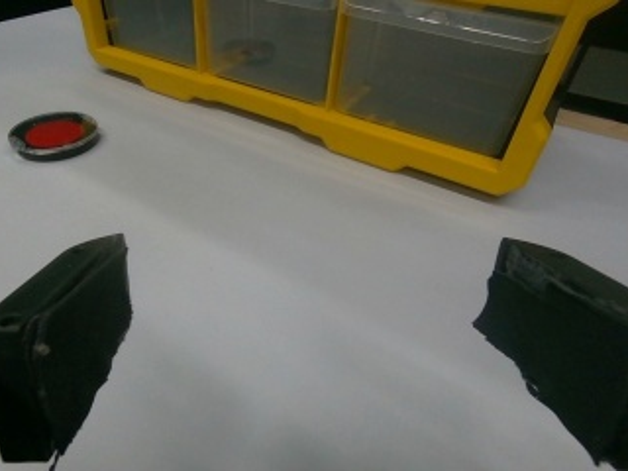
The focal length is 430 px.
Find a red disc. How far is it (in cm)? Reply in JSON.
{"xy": [52, 134], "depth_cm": 30.9}
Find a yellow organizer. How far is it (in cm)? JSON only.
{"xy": [417, 81], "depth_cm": 26.6}
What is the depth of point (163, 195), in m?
0.269
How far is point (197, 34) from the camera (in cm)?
33.8
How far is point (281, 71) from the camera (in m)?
0.317
